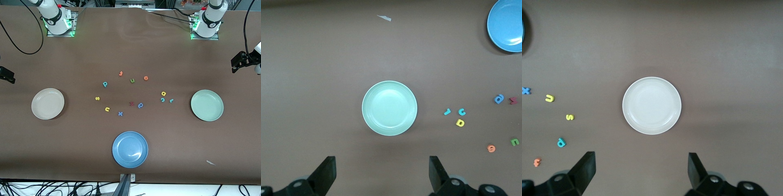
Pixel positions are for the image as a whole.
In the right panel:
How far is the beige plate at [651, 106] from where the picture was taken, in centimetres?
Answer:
Around 54.9 centimetres.
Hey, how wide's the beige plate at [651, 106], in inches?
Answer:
Around 7.9 inches.
